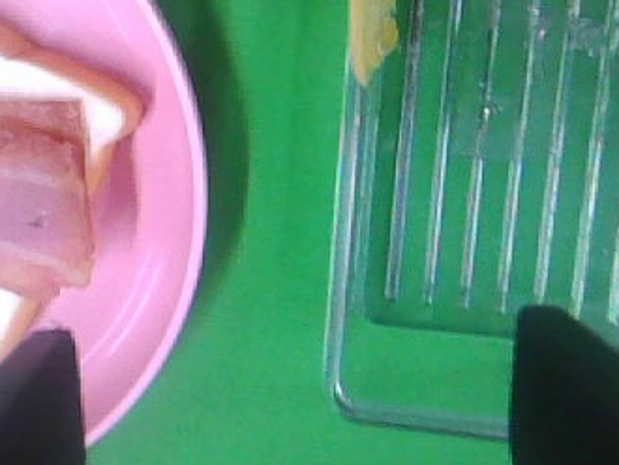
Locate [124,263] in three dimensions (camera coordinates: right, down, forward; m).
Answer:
(-0.059, 0.010, 0.300)

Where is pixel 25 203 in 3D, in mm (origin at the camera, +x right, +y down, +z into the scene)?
(-82, -8, 269)

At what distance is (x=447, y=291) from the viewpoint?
0.983 ft

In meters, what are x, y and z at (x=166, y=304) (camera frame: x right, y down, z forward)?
(-0.044, 0.022, 0.287)

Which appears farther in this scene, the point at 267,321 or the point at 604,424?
the point at 267,321

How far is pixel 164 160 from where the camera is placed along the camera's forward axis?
0.286m

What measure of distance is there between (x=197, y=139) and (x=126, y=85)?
0.119 feet

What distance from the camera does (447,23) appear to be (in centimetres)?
27.7

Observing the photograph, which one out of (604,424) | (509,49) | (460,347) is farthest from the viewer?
(460,347)

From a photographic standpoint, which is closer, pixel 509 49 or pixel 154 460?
pixel 509 49

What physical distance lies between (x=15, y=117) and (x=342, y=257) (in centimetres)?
10.9

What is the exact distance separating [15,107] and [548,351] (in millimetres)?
202

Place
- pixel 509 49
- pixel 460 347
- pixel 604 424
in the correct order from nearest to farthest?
pixel 604 424 < pixel 509 49 < pixel 460 347

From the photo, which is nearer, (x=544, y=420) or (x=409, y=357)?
(x=544, y=420)

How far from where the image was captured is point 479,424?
311mm

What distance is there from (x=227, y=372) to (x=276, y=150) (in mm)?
76

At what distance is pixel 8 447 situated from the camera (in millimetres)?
93

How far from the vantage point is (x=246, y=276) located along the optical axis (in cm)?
30.4

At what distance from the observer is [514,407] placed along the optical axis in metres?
0.120

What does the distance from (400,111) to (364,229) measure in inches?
1.54

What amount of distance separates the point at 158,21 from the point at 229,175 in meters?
0.063

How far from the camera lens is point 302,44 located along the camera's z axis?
28.2 centimetres

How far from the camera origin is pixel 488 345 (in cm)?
30.3
